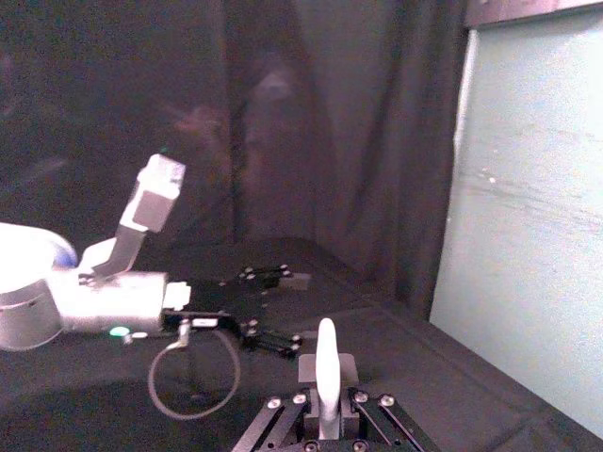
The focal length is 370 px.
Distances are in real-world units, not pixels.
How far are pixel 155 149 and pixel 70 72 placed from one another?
0.600 feet

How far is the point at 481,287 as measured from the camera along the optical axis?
82.0 cm

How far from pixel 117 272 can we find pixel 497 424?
0.409 meters

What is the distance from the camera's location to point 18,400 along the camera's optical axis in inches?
15.28

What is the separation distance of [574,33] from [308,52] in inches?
18.07

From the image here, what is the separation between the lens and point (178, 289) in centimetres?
36.2

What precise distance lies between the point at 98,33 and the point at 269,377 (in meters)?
0.615

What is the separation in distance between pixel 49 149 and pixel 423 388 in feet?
2.345

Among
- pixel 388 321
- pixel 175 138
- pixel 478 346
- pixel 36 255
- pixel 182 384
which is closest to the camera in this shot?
pixel 36 255

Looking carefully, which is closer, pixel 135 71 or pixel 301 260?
pixel 135 71

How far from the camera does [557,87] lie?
2.118 feet

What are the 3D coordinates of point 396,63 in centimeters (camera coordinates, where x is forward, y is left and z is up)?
(77.4, -19.9, 34.2)

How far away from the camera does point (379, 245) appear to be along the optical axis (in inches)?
36.02

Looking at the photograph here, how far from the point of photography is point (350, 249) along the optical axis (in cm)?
91.5

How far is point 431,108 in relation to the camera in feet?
2.607

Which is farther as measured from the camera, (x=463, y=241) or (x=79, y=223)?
(x=463, y=241)

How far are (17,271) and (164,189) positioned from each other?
15.7 centimetres

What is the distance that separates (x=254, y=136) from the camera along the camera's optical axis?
2.540 ft

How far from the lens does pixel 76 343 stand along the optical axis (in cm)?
47.8

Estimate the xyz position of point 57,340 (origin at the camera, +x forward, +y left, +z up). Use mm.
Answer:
(482, 319, -149)

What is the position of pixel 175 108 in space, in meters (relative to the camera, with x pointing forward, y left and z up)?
(0.696, 0.236, 0.222)

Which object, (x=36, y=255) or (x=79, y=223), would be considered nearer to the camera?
(x=36, y=255)

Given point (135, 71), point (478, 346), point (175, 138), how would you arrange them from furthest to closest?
point (478, 346) > point (175, 138) > point (135, 71)
